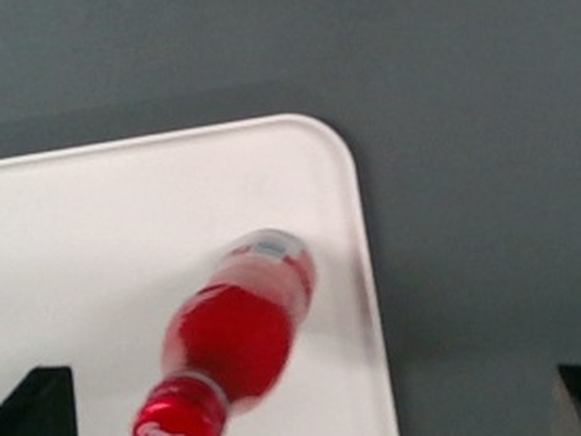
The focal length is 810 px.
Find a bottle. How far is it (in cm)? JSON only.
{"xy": [232, 333], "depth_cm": 29.5}
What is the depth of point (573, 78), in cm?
41.8
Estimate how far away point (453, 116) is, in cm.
42.1
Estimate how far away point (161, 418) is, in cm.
24.6
